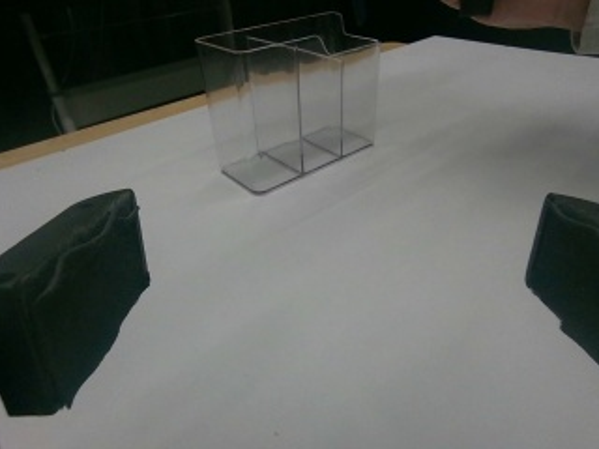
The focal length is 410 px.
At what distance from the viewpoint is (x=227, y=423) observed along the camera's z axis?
0.532 feet

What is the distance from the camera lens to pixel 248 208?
0.955 ft

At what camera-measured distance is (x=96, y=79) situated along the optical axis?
1625mm

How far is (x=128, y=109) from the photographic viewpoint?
1.72 metres

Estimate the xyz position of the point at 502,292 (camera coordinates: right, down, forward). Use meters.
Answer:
(0.107, 0.036, 0.211)

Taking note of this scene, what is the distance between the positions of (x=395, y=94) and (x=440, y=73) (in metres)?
0.11

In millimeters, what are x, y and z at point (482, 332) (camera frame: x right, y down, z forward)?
(87, 51, 191)

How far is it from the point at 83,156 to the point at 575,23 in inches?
16.23

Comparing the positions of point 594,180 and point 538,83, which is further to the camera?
point 538,83

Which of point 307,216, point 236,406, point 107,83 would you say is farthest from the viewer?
point 107,83

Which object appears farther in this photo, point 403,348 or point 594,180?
point 594,180

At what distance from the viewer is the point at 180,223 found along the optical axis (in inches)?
11.01

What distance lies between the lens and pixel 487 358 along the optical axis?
0.587ft

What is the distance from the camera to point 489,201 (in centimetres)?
28.1

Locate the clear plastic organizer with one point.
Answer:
(294, 98)

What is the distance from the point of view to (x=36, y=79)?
4.809 ft

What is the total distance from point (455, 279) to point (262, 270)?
0.354ft

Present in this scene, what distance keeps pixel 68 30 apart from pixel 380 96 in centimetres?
150.6
